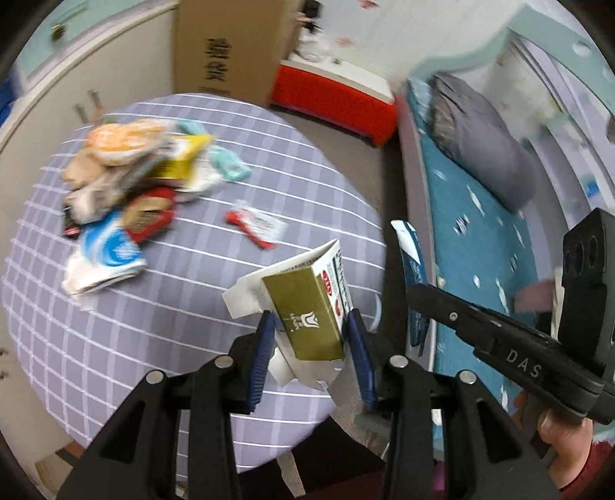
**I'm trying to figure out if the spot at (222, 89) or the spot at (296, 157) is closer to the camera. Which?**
spot at (296, 157)

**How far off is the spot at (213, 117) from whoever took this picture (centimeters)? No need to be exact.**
30

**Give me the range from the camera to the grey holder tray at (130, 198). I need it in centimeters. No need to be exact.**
Not in the image.

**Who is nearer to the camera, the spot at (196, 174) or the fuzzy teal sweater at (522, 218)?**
No fuzzy teal sweater in view.

